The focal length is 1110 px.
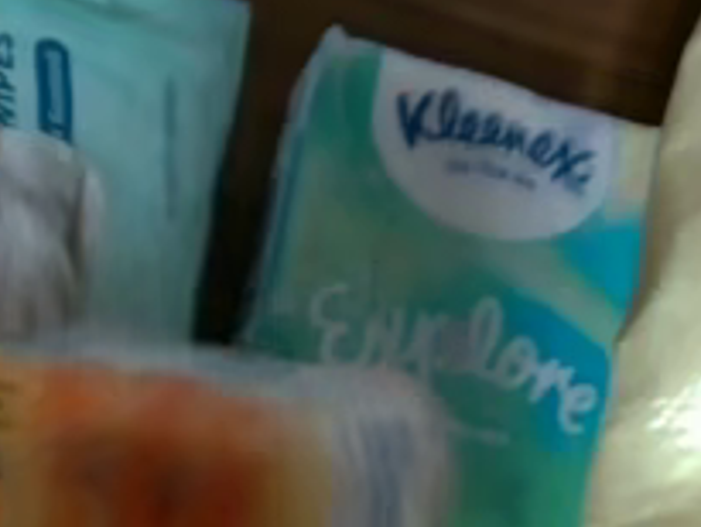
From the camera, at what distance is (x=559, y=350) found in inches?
6.12

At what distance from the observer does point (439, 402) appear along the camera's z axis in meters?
0.15

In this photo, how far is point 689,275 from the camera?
0.539 feet

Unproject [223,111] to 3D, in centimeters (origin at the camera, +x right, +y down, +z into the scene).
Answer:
(-1.9, -2.2, 16.3)

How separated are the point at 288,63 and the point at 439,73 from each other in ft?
0.11

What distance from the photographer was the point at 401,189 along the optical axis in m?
0.15

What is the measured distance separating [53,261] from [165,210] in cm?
2.0

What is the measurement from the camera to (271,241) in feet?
0.50

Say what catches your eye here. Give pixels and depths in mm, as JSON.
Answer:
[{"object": "Kleenex tissue packet", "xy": [463, 254], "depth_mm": 154}]

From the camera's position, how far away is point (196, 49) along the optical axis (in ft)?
0.53

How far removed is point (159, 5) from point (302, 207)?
0.127 ft

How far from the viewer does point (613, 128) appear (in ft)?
0.56

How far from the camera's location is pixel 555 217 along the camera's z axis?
0.16m

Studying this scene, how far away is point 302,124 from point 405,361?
0.04 m

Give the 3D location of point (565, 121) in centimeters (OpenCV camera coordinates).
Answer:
(3.0, -2.0, 16.6)
